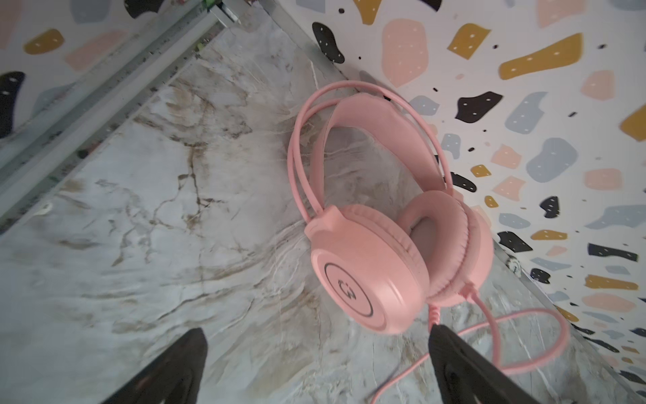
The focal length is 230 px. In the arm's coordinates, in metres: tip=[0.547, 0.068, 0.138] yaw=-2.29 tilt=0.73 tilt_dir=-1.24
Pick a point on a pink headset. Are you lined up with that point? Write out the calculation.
Pink headset: at (375, 275)
Where the gripper would land, going straight down: (260, 292)
Gap right in the picture ≈ 0.057 m
Gap up in the picture ≈ 0.020 m
Picture right, in the arm's axes = (cos(yaw), sin(yaw)) = (cos(-2.29), sin(-2.29)) = (-0.659, -0.752)
Picture up, in the arm's axes = (-sin(yaw), cos(yaw)) = (0.752, -0.659)
Move = gap right × picture right + gap up × picture up = 0.057 × (-0.659, -0.752) + 0.020 × (0.752, -0.659) = (-0.023, -0.056) m
Goal = tip + move = (0.547, 0.068) + (-0.023, -0.056) = (0.524, 0.012) m
Distance to move = √((-0.023)² + (-0.056)²) = 0.061 m
Lined up (within 0.02 m)? 0.061 ≥ 0.02, so no
